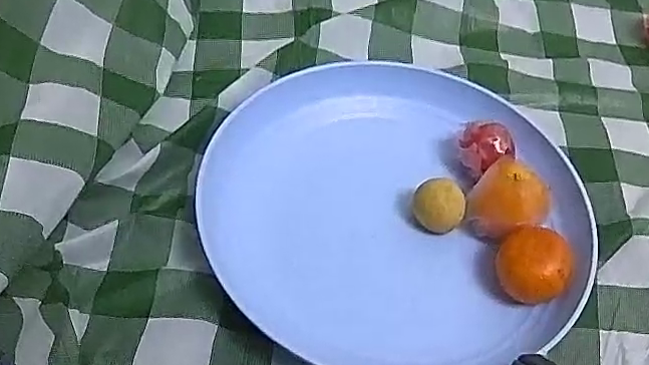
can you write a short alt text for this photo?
a few round, fruit-like items sit together on one side of a round plate on a checked cloth.
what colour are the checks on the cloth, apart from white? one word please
green
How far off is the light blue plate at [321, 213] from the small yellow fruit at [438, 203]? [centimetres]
6.0 centimetres.
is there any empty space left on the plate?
yes, most of it is empty
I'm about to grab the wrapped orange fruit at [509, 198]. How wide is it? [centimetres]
4.1 centimetres.
